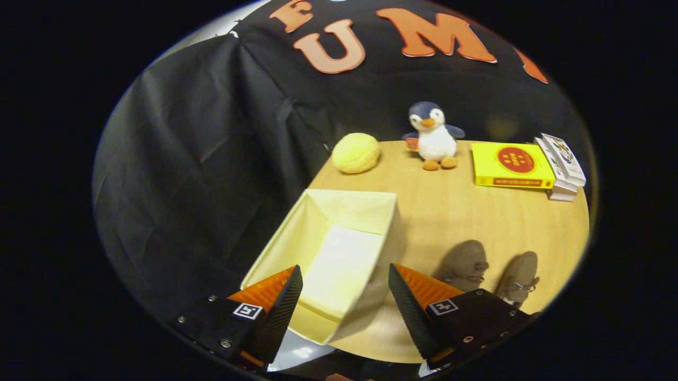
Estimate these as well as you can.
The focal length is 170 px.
Relative to where the pale yellow fabric storage box at [371, 209] is, is the yellow round plush at [356, 153] farther from the lens or closer to it?
farther
Is the yellow round plush at [356, 153] thinner than 6.9 cm in width? Return a boolean.
false
Which is it in the photo: is the pale yellow fabric storage box at [371, 209] up or down from the penguin plush at [434, 136]?
down
